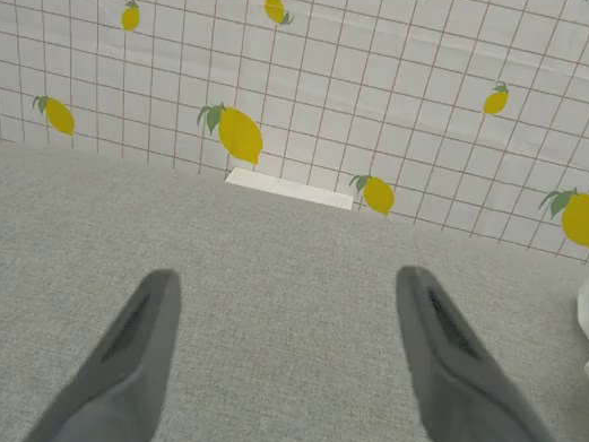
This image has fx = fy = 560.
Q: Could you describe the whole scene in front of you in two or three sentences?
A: I'm looking over a mostly bare, grey textured surface, with my two dark gripper fingers blurred in the foreground. Behind it is a white backdrop with a grid of thin lines and yellow lemons with green leaves, and a flat white strip lies at its base. Part of a white object is just visible at the right edge.
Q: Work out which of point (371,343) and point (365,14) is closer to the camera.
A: Point (371,343)
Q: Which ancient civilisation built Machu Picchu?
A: The Inca
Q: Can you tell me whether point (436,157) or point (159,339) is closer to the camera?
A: Point (159,339)
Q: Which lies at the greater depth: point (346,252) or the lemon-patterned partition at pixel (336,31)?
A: The lemon-patterned partition at pixel (336,31)
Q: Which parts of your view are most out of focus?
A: The gripper fingers in the foreground
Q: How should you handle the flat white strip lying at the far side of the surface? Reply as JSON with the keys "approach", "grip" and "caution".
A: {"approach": "move in slowly from above, keeping clear of the backdrop behind it", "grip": "if it turns out to be loose, close gently across its narrow side", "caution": "it looks flat and may be fixed down, so don't pull hard"}
